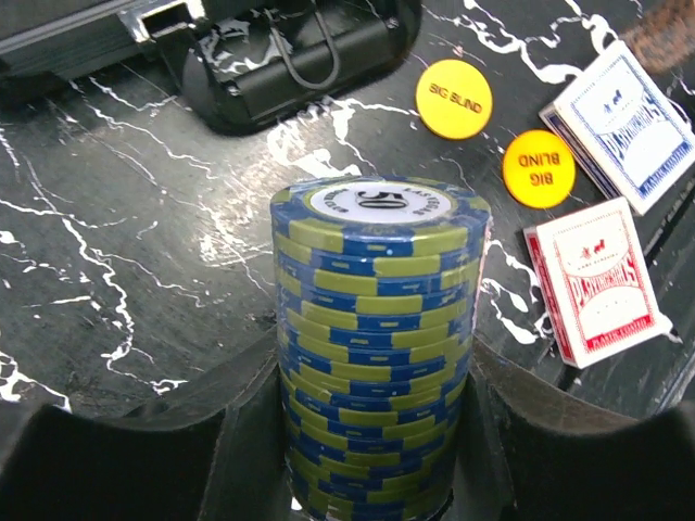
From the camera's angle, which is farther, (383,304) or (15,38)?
(15,38)

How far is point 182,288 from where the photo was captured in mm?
263

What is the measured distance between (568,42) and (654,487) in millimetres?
330

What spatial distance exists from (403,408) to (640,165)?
0.281 metres

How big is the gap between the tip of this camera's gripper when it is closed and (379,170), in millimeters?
149

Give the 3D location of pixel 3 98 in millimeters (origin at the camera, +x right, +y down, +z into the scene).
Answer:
(-165, -78, 236)

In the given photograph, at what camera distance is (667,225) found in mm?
309

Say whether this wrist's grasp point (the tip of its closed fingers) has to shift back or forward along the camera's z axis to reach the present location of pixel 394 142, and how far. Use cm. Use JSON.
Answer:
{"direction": "forward", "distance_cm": 13.2}

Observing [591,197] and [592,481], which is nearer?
[592,481]

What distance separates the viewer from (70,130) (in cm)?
25.6

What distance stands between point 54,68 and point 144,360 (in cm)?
15.1

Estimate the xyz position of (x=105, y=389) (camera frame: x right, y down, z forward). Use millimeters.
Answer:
(-128, 68, 257)

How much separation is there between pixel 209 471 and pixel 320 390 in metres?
0.026

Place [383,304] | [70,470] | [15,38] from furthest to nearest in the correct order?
[15,38] → [383,304] → [70,470]

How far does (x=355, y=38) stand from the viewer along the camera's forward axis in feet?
0.835

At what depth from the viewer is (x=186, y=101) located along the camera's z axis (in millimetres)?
264

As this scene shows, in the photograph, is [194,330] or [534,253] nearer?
[194,330]

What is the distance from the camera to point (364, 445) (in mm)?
84

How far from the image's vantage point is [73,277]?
255 millimetres

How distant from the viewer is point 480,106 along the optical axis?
11.20 inches

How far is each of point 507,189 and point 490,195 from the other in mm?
12

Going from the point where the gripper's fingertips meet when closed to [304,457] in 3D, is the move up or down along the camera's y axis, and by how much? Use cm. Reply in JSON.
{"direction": "down", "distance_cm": 2.0}

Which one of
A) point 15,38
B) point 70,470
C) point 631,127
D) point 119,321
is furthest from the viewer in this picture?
point 631,127

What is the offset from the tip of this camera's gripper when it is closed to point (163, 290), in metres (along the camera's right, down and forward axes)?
(-0.107, -0.003, 0.113)

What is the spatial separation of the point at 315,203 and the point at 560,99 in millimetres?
250

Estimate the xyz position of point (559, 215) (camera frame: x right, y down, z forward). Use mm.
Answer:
(137, -29, 294)

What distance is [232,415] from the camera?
0.072 m
